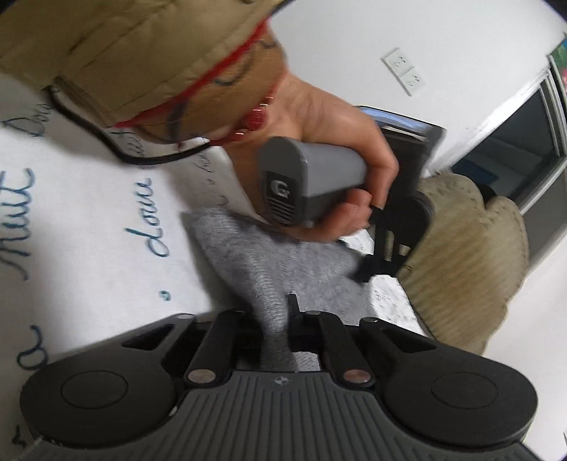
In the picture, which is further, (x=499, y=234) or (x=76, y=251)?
(x=499, y=234)

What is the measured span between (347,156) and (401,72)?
0.904m

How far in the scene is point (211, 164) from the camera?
0.214 m

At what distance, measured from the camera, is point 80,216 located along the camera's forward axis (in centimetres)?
8.9

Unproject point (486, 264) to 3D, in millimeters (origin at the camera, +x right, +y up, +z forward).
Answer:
(1046, -137, 1043)

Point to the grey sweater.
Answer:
[255, 248]

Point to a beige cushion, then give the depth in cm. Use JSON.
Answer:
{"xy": [467, 255], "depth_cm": 102.0}

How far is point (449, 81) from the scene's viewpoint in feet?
2.387

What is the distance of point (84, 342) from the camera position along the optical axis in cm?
6.4

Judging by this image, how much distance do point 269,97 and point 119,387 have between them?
117 millimetres

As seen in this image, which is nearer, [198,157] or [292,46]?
[198,157]

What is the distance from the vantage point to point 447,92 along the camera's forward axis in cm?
75.3

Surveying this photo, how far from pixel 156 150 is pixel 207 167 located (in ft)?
0.172

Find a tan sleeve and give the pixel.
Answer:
[141,46]

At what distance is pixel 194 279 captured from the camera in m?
0.128

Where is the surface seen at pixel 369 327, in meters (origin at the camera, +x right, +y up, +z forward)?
(0.030, -0.031, 0.084)

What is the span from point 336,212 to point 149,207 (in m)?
0.102

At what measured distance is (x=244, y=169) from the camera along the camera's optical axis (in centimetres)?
13.1

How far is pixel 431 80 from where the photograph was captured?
739 millimetres
